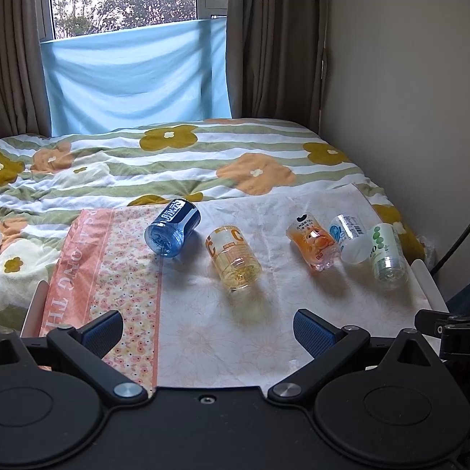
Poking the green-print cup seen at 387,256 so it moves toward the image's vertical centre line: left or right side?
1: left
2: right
2
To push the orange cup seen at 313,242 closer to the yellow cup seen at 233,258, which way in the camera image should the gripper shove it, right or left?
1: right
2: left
2
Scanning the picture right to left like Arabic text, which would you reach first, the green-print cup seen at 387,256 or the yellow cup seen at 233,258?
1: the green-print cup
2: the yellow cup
1
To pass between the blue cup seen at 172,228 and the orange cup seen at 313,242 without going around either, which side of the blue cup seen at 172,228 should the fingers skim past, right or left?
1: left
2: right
2
